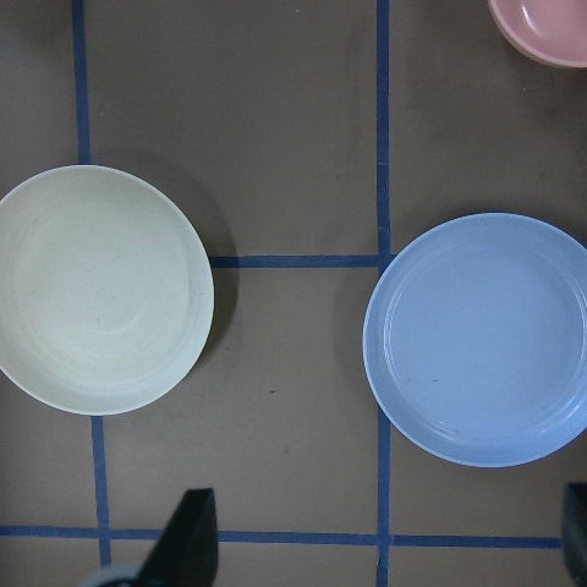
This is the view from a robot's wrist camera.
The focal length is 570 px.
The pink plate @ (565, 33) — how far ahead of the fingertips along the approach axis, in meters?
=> 0.297 meters
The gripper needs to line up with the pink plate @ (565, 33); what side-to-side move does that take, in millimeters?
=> right by 155 millimeters
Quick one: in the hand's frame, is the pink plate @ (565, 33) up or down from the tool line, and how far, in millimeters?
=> up by 224 millimeters
